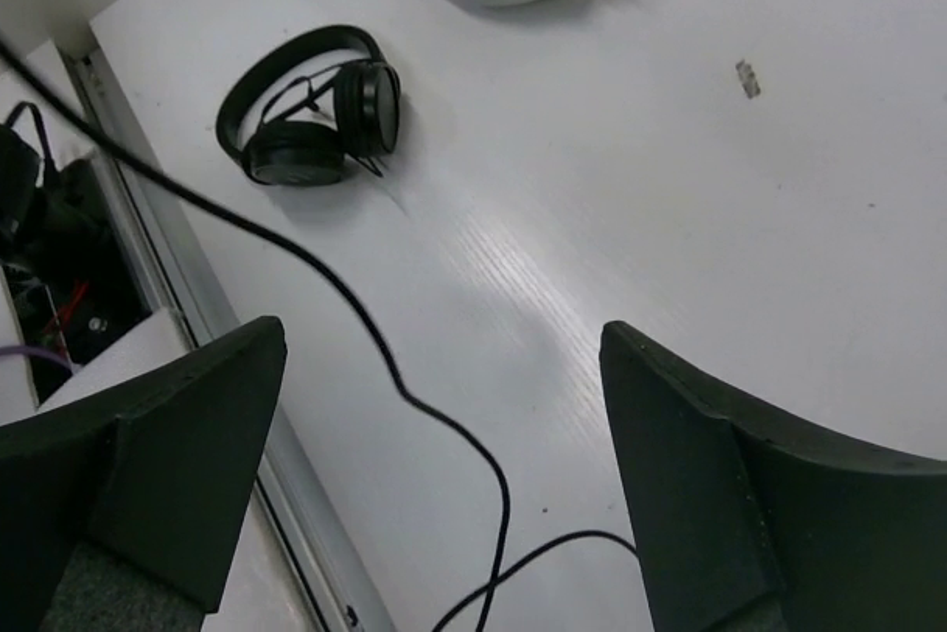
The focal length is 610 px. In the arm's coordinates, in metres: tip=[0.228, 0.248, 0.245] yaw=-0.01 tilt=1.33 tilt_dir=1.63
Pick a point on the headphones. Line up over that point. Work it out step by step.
Headphones: pixel (288, 153)
Spot straight below the gripper: (566, 458)
Offset right in the image ≈ -0.167 m
Offset up in the image ≈ 0.193 m
Image right, in the arm's axes = (cos(yaw), sin(yaw)) = (cos(-0.01), sin(-0.01)) = (1.000, -0.010)
Image up, in the arm's axes = (-sin(yaw), cos(yaw)) = (0.010, 1.000)
Move = offset right * image right + offset up * image up = -0.167 * (1.000, -0.010) + 0.193 * (0.010, 1.000) = (-0.165, 0.195) m
Target = tip + move = (0.228, 0.248) + (-0.165, 0.195) = (0.063, 0.443) m
Length of the move = sqrt((-0.165)^2 + 0.195^2) = 0.255 m
Lined up already (within 0.02 m)? 0.255 >= 0.02, so no
